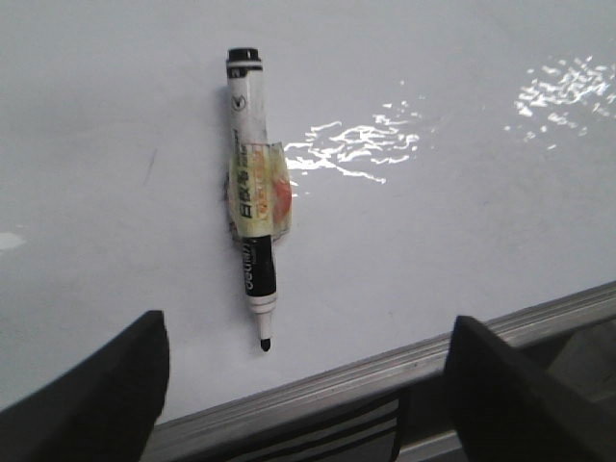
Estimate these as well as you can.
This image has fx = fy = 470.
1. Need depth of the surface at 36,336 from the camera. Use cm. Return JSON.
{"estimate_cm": 22.0}
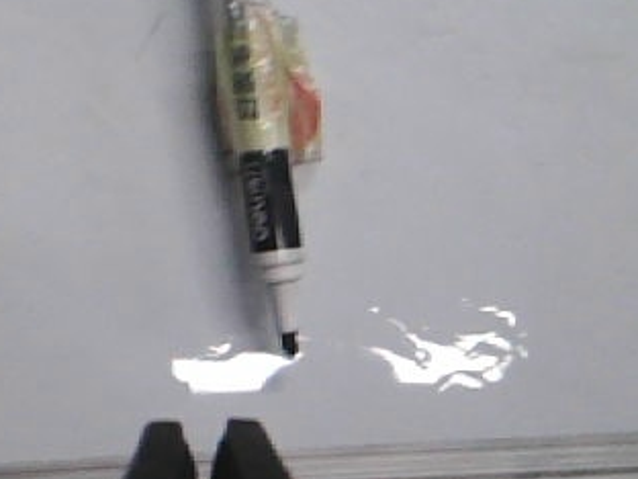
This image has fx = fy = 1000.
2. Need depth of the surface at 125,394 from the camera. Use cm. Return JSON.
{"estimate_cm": 28.1}
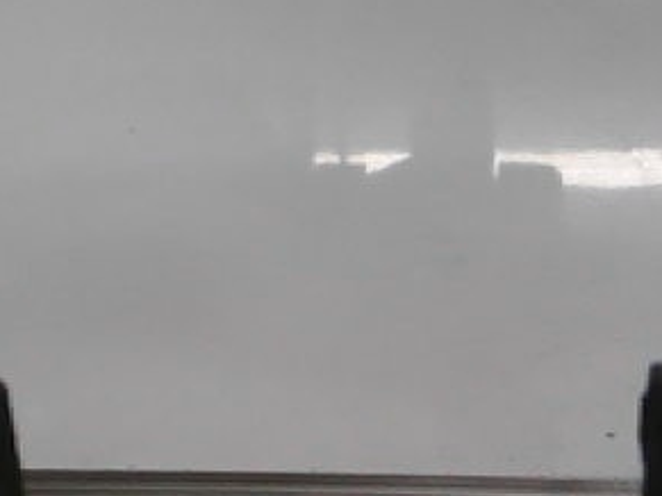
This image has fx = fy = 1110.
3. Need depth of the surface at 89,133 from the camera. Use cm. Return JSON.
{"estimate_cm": 29.5}
